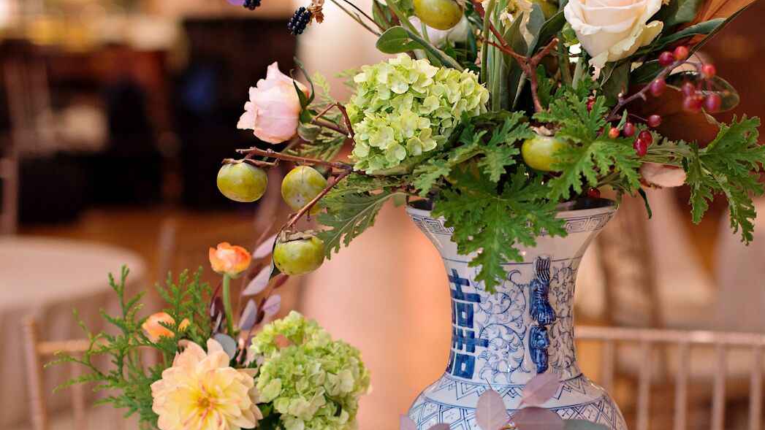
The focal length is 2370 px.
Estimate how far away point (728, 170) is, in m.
2.087
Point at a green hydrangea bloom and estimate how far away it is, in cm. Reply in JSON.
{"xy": [409, 110], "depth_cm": 201.0}
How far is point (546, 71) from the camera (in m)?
2.150
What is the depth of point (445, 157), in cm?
205.6
